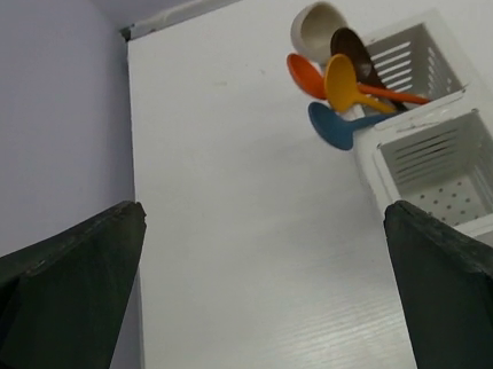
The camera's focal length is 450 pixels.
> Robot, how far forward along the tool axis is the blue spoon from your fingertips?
about 12.5 centimeters
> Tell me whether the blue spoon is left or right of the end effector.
right
